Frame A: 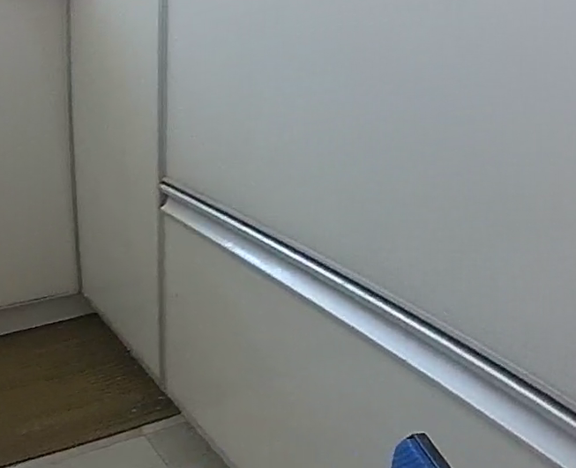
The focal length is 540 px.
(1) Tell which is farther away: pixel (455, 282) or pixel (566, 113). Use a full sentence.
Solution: Between pixel (455, 282) and pixel (566, 113), the greater distance from the camera belongs to pixel (455, 282).
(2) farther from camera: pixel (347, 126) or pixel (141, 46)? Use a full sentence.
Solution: Comparing pixel (347, 126) with pixel (141, 46), the object at greater depth is pixel (141, 46).
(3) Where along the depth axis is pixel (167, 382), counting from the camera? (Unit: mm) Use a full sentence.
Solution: The camera is separated from pixel (167, 382) by 776 mm.
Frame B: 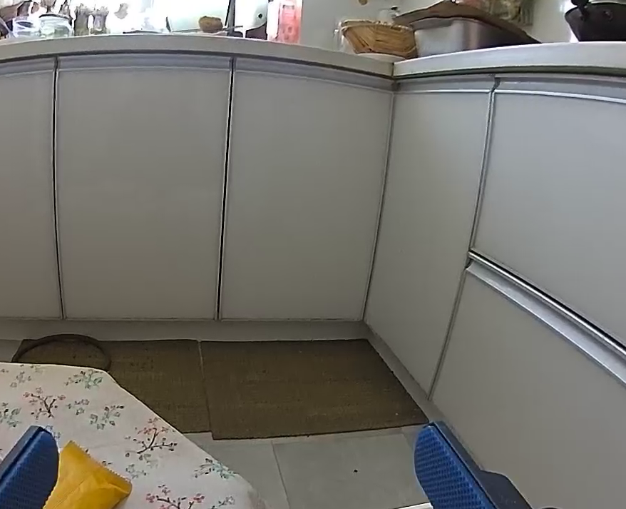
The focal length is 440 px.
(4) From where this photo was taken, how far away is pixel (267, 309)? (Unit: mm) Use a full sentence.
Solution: Seen from the camera, pixel (267, 309) lies at a depth of 1130 mm.
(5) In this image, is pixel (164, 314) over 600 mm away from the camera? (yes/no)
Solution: Yes.
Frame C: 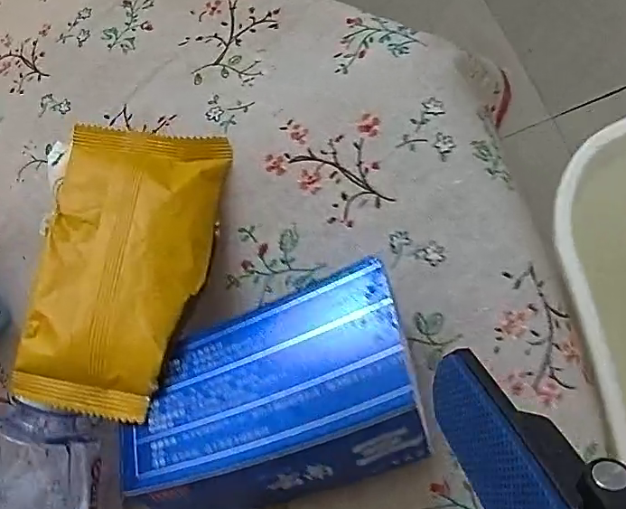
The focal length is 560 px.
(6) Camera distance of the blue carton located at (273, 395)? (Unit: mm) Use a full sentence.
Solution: The blue carton located at (273, 395) sits 179 mm from the camera.
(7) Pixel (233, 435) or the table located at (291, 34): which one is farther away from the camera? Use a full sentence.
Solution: As for pixel (233, 435) and the table located at (291, 34), the farther away is the table located at (291, 34).
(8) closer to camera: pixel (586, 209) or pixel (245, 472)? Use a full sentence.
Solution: From the camera's viewpoint, the closer of pixel (586, 209) and pixel (245, 472) is pixel (245, 472).
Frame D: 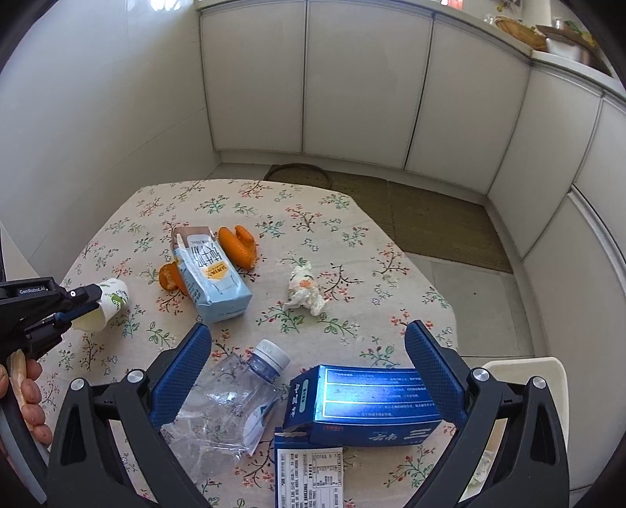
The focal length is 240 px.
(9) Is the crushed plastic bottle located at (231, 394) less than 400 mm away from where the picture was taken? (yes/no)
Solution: Yes.
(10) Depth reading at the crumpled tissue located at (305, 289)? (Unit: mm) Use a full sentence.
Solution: In camera coordinates, the crumpled tissue located at (305, 289) has a depth of 247 mm.
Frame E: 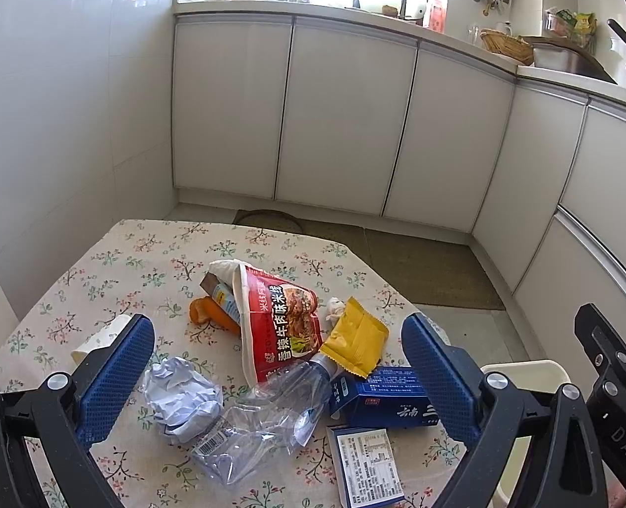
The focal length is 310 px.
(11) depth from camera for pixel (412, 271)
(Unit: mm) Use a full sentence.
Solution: Pixel (412, 271) sits 1007 mm from the camera.
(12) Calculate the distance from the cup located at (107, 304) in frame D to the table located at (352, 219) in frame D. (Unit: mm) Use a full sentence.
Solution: The table located at (352, 219) in frame D lies at a distance from the cup located at (107, 304) in frame D of about 361 mm.
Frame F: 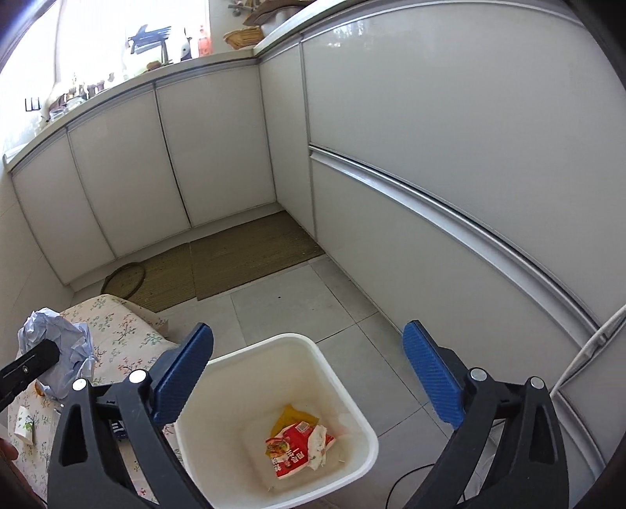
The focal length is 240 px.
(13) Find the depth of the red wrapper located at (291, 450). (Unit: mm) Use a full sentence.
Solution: The red wrapper located at (291, 450) is at a depth of 349 mm.
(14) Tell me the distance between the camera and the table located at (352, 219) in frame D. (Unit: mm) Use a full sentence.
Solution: The estimated depth of the table located at (352, 219) in frame D from the camera is 364 mm.
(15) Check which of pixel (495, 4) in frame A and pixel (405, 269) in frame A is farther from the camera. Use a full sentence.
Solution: Measured from the camera, the farther of pixel (495, 4) in frame A and pixel (405, 269) in frame A is pixel (405, 269) in frame A.
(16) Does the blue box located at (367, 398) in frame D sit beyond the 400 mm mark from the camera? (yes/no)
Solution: No.
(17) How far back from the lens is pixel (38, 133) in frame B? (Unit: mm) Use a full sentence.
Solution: Pixel (38, 133) in frame B lies at roughly 830 mm from the camera.
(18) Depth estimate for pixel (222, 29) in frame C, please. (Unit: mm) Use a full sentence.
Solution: The distance from the camera to pixel (222, 29) in frame C comes out to 284 mm.
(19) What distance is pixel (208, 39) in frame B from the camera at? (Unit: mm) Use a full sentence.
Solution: Pixel (208, 39) in frame B lies at roughly 877 mm from the camera.
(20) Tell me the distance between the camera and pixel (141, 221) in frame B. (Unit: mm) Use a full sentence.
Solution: Relative to the camera, pixel (141, 221) in frame B sits at a depth of 966 mm.
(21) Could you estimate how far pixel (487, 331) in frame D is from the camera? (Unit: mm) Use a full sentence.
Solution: Pixel (487, 331) in frame D lies at roughly 503 mm from the camera.
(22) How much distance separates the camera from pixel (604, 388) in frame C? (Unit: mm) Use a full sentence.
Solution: The range from the camera to pixel (604, 388) in frame C is 188 mm.
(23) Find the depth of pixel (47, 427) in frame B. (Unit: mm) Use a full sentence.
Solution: The distance between the lens and pixel (47, 427) in frame B is 386 mm.
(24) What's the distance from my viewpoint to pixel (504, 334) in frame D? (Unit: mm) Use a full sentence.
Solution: Pixel (504, 334) in frame D appears at a camera distance of 489 mm.
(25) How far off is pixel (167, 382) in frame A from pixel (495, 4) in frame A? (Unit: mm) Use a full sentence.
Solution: A straight line from pixel (495, 4) in frame A to pixel (167, 382) in frame A would be 676 mm long.
